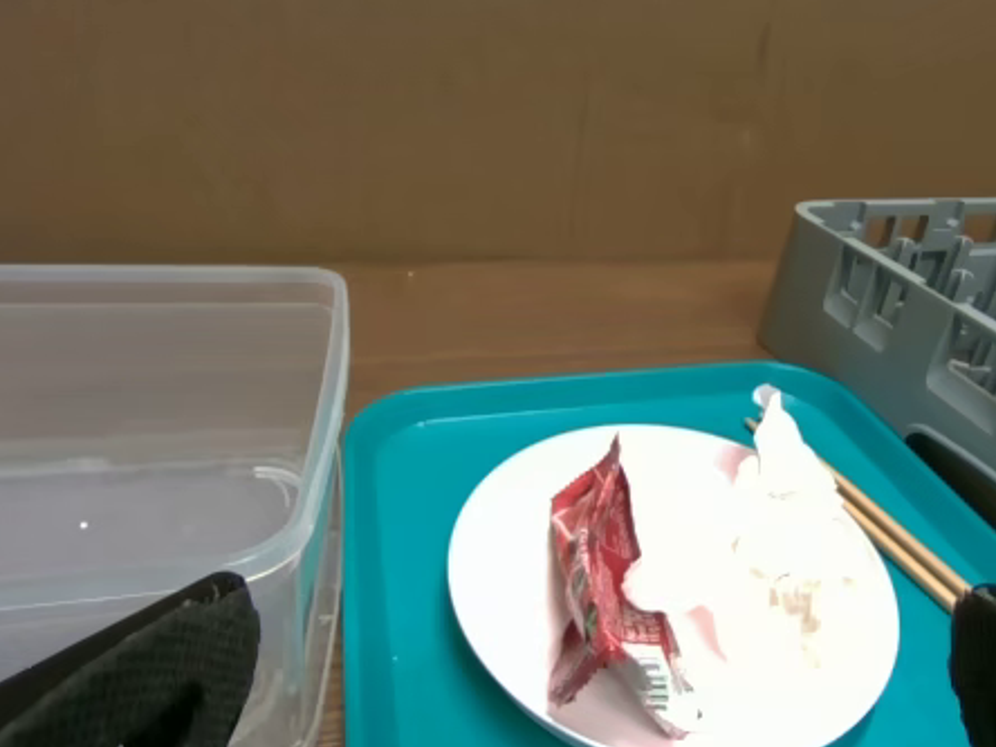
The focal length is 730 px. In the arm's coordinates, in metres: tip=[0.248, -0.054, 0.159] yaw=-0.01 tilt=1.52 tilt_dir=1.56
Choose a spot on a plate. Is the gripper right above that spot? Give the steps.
Plate: at (508, 561)
Spot straight below the gripper: below the picture
Error right in the picture ≈ -0.024 m
Error up in the picture ≈ 0.165 m
Picture right, in the arm's axes = (cos(yaw), sin(yaw)) = (cos(-0.01), sin(-0.01)) = (1.000, -0.010)
Picture up, in the arm's axes = (-sin(yaw), cos(yaw)) = (0.010, 1.000)
Move = error right × picture right + error up × picture up = -0.024 × (1.000, -0.010) + 0.165 × (0.010, 1.000) = (-0.022, 0.165) m
New position = tip + move = (0.248, -0.054) + (-0.022, 0.165) = (0.226, 0.111) m
Length of the move = √((-0.022)² + 0.165²) = 0.166 m
Lined up (within 0.02 m)? 0.166 ≥ 0.02, so no
